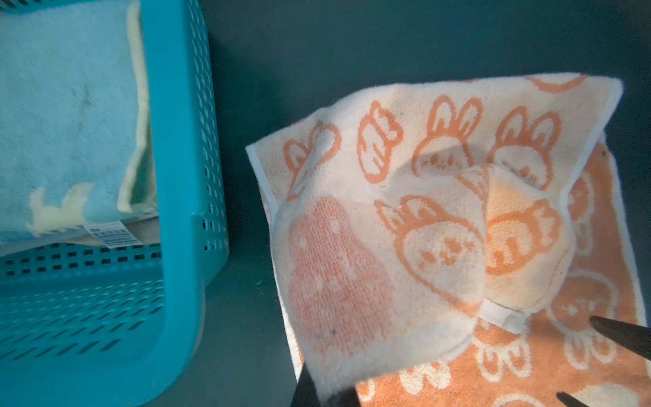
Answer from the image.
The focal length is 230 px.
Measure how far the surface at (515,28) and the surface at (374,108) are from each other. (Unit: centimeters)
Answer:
That's roughly 13.8 centimeters.
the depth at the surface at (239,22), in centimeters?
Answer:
Depth: 19.2 centimeters.
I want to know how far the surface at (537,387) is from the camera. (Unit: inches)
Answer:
The depth is 6.4 inches.
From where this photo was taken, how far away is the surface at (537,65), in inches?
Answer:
6.9 inches, roughly.
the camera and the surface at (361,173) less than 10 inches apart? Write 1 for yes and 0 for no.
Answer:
1
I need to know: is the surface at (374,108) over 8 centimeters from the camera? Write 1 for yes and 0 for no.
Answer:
1
